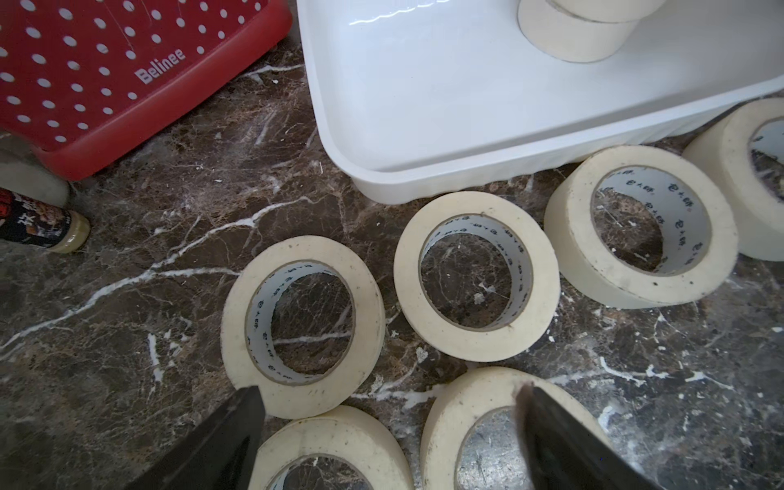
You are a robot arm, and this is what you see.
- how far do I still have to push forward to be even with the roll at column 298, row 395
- roughly 5.7 centimetres
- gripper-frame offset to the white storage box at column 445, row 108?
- 5.6 centimetres right, 7.8 centimetres up, 24.0 centimetres forward
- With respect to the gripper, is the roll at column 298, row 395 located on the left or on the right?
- left
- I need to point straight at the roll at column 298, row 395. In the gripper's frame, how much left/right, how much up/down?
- 6.0 centimetres left, 7.6 centimetres down
